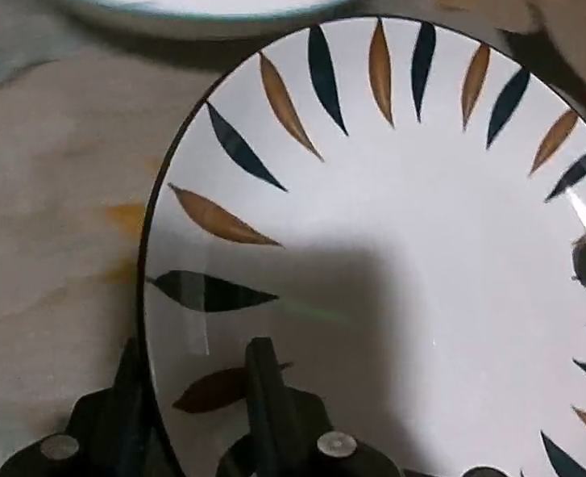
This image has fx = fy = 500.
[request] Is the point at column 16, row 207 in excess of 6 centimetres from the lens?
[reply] yes
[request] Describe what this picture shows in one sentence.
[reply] A white plate decorated with brown and dark teal leaf shapes around its rim lies on a surface, with dark gripper fingers at the bottom and the edge of another pale item at the top.
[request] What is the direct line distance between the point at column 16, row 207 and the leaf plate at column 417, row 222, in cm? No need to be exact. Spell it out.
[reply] fourteen centimetres
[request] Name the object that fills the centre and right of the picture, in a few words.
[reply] a white plate with leaf shapes
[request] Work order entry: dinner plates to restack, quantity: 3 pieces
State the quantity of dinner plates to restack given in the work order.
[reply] The work order gives a quantity of 3 pieces.
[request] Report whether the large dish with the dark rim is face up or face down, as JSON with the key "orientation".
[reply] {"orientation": "face up"}
